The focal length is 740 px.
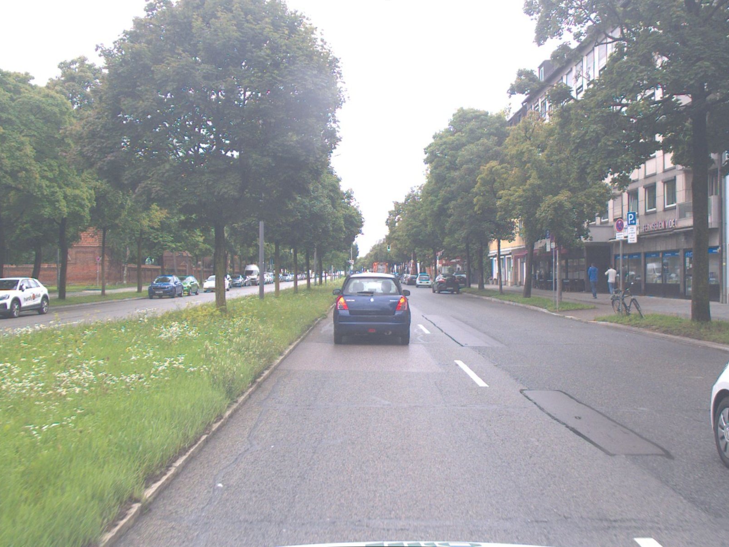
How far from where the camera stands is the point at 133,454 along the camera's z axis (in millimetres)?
5069

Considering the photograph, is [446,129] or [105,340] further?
[446,129]

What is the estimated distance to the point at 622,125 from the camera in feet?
63.0

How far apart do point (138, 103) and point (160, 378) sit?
39.7 feet

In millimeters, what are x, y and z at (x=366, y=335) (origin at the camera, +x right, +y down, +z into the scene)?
(33, 1258, 15675)

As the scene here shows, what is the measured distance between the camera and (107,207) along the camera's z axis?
44.3 metres

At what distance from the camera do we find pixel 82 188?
36.4 m

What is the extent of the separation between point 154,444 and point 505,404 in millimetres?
4665

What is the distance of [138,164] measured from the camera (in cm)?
1905

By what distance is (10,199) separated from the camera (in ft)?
126

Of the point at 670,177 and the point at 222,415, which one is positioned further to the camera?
the point at 670,177

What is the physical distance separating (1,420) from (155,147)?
16.9 meters

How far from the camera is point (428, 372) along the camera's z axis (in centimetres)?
1152

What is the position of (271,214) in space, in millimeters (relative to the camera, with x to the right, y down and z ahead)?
(-2660, -1625, 21096)

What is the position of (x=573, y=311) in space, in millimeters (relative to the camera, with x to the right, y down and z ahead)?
(8515, 1457, 29775)

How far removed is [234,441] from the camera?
675 cm

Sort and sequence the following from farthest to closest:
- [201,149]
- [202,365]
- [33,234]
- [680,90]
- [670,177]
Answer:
1. [33,234]
2. [670,177]
3. [201,149]
4. [680,90]
5. [202,365]

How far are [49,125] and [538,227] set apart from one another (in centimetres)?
2392

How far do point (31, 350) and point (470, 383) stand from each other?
6.05 meters

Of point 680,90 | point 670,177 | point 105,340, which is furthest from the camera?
point 670,177

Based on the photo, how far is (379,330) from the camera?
49.1ft

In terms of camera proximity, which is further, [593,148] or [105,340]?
[593,148]

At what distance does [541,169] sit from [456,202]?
46.6 feet
